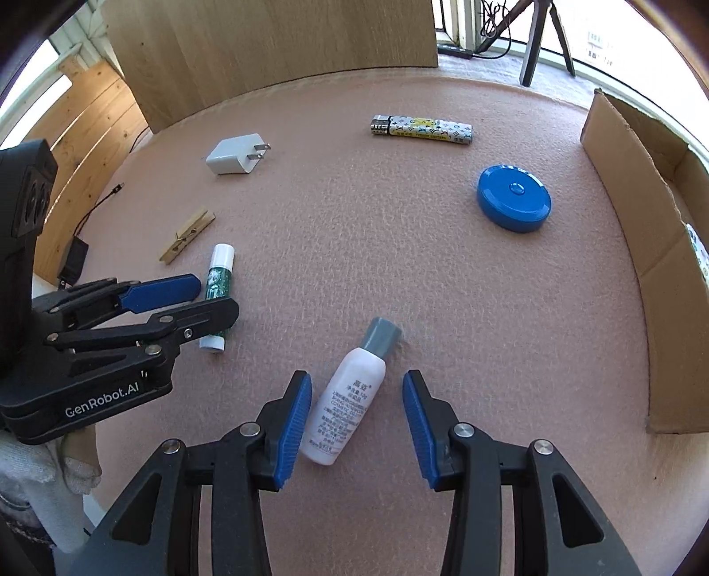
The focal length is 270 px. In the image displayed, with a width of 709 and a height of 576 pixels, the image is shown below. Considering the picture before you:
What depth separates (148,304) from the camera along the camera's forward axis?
0.14 meters

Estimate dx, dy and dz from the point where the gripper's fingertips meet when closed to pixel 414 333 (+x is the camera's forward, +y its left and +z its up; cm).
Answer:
(0.4, -2.8, 2.4)

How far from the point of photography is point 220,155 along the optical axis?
197mm

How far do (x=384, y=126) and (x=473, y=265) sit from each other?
0.14 m

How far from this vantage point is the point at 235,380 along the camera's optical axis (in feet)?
0.47

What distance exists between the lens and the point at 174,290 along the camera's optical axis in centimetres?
15.4

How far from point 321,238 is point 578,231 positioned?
172 mm

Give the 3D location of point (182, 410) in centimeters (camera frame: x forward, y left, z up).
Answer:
(14.4, 11.3, -6.7)

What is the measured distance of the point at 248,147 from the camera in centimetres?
19.6

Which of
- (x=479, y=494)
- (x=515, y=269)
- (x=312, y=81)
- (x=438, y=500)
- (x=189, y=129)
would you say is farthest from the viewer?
(x=189, y=129)

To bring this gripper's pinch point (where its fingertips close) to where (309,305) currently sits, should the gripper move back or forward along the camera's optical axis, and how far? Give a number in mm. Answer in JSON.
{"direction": "forward", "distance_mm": 21}

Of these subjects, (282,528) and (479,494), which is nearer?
(479,494)

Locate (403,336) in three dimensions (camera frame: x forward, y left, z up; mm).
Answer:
(134, -24, -14)

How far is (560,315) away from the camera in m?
0.12

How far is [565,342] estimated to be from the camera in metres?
0.11

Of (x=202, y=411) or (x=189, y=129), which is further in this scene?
(x=189, y=129)

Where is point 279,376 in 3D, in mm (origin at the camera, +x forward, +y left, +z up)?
(140, 41, -37)

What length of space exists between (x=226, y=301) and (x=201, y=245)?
8.5 centimetres

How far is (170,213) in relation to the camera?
0.22m

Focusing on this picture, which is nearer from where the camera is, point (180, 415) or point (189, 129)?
point (180, 415)

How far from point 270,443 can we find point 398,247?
0.12 metres

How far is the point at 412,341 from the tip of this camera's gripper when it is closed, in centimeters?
3.3

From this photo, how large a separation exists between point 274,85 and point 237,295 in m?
0.35

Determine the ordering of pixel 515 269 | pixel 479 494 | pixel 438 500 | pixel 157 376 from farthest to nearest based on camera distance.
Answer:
pixel 515 269
pixel 438 500
pixel 157 376
pixel 479 494

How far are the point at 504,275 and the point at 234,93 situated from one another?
1.508 feet

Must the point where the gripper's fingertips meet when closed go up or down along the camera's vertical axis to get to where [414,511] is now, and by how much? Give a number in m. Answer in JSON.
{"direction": "down", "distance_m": 0.061}

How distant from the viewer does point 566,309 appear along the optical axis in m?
0.12
